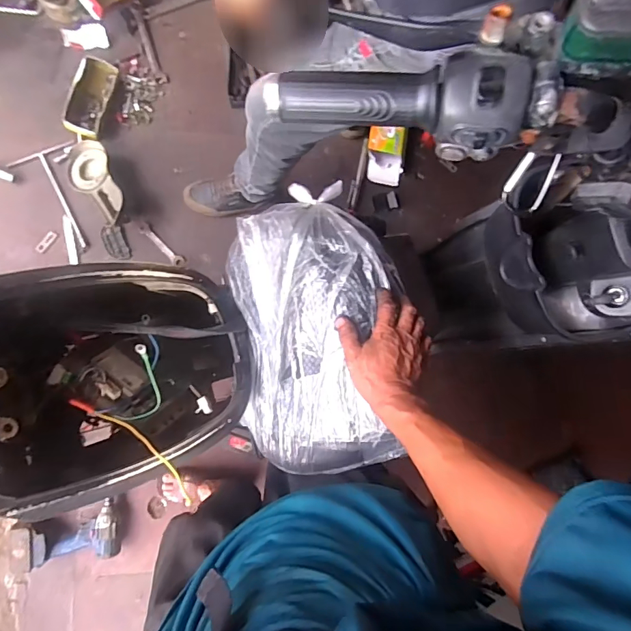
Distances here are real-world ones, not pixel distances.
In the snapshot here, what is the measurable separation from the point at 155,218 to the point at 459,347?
980 millimetres

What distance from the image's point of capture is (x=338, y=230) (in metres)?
0.574

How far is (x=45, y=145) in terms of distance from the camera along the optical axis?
3.974ft

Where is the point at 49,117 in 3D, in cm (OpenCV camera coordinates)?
(-72.4, -53.8, 121.9)

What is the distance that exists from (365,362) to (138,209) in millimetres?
966

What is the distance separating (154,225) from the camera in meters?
1.242

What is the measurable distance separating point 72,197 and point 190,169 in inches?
12.78

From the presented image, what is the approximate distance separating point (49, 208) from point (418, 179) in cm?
104.9

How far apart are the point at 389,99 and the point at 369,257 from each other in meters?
0.282

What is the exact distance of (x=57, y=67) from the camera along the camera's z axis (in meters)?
1.231

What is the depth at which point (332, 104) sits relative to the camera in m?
0.308

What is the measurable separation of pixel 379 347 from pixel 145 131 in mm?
1084

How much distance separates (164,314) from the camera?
78.7 centimetres

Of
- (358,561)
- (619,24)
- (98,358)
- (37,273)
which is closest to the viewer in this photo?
(619,24)

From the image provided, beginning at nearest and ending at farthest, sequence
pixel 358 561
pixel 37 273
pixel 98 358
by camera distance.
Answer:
1. pixel 358 561
2. pixel 37 273
3. pixel 98 358

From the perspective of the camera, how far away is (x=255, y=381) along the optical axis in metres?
0.606

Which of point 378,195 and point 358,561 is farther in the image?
point 378,195

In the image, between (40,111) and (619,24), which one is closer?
(619,24)

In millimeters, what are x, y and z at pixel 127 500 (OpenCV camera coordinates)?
(-508, 500, 1192)

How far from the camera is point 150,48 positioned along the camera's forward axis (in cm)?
127.7

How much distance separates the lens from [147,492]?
120.2cm

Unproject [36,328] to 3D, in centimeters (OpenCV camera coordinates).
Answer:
(-37.7, 1.7, 60.2)

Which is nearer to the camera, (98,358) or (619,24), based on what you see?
(619,24)
